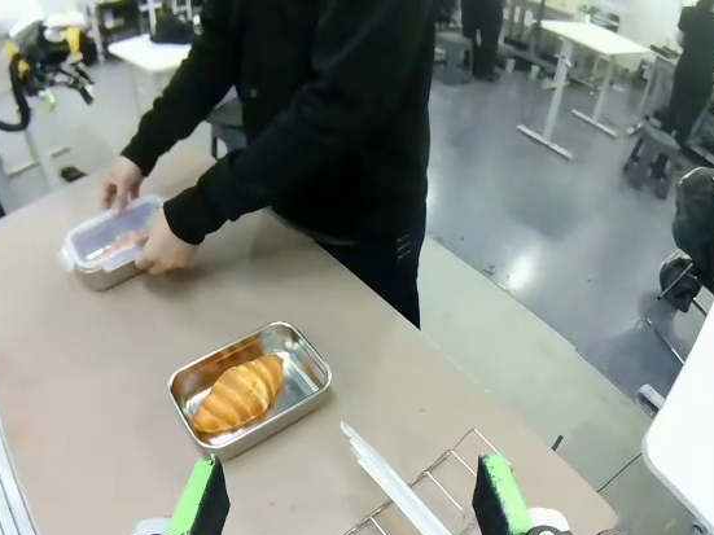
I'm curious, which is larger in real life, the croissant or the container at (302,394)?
the container
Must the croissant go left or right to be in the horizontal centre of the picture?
right
